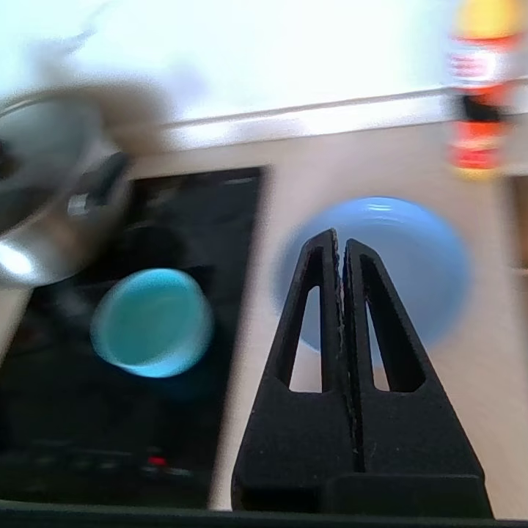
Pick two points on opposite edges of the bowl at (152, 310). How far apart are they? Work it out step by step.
Real span: about 12.1 cm
Edge pixels: (152, 268), (152, 379)
Span in the image = 379 - 268 = 111 px
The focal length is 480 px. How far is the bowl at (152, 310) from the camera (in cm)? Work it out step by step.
Depth = focal length * real span / span in the image = 480 * 12.1 / 111 = 52.3 cm
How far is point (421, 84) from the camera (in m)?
0.606
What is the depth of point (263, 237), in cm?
59.5
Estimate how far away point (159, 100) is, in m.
0.669
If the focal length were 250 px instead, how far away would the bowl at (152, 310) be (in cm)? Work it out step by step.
Depth = focal length * real span / span in the image = 250 * 12.1 / 111 = 27.3 cm
